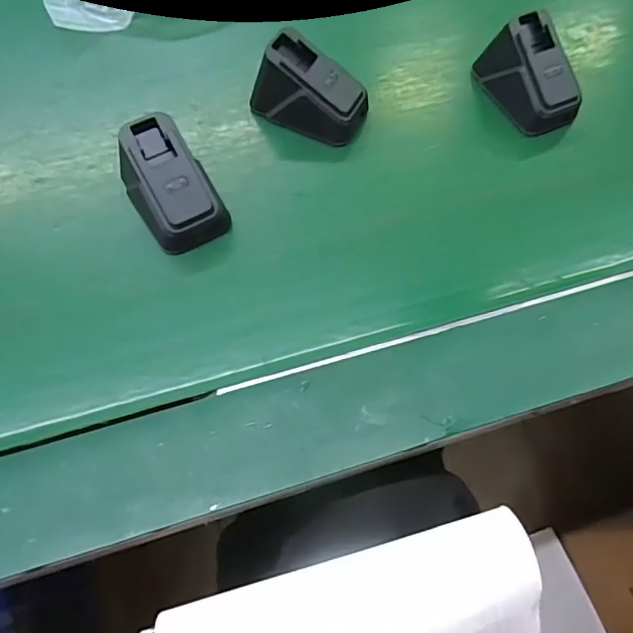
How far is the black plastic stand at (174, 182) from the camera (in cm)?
28.3
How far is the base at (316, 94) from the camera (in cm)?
31.5
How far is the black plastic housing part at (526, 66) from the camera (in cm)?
32.6
